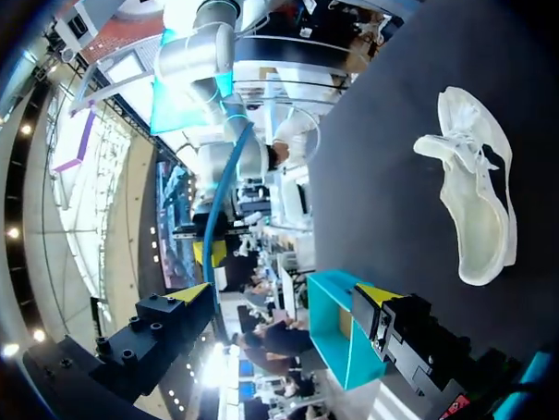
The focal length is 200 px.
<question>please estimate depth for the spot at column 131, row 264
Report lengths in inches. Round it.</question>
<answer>169 inches</answer>
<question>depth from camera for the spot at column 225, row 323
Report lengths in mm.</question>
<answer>5823 millimeters</answer>
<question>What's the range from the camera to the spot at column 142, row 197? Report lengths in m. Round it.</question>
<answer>4.98 meters</answer>
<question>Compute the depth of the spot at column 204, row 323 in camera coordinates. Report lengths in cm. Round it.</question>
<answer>9 centimeters</answer>
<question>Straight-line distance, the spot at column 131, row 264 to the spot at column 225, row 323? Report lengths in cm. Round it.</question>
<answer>371 centimeters</answer>
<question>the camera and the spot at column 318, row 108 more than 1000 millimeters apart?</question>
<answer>yes</answer>
